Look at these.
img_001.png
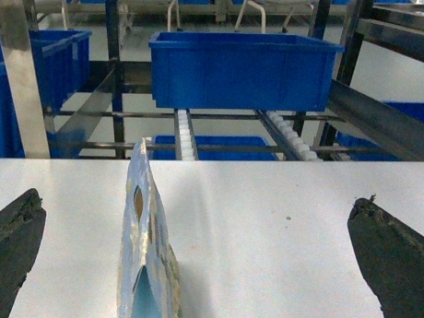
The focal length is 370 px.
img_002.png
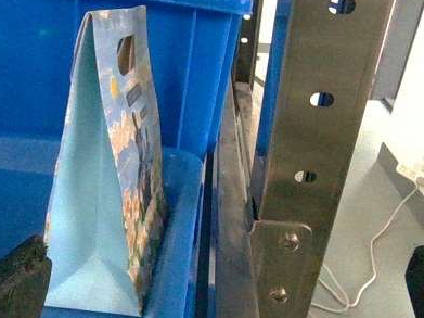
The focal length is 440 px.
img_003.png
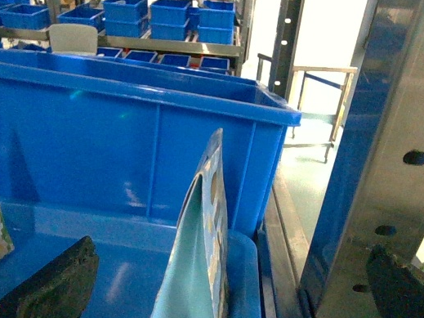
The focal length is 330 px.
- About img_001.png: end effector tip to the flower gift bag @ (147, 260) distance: 5.1 inches
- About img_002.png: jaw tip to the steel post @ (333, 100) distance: 6.3 inches
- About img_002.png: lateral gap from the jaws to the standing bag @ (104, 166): left: 2.1 inches
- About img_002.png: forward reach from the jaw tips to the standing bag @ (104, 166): 4.2 inches
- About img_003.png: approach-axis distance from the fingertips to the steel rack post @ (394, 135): 3.4 inches
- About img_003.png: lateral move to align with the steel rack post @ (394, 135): right: 3.6 inches
